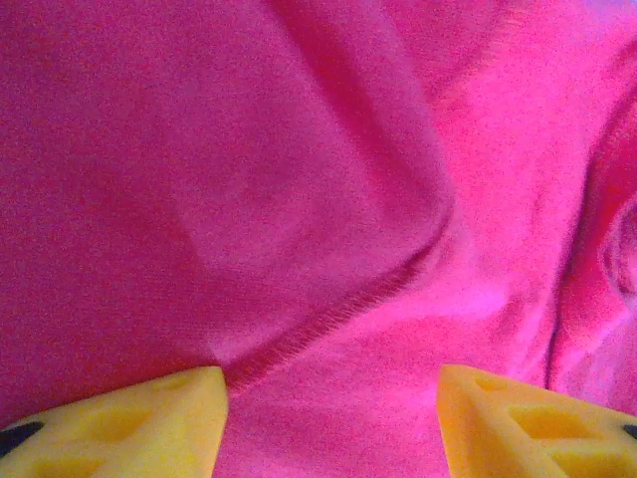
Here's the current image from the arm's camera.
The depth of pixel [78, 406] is 7.0 cm.
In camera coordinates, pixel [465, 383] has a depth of 7.8 cm.
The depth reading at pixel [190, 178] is 7.8 cm.
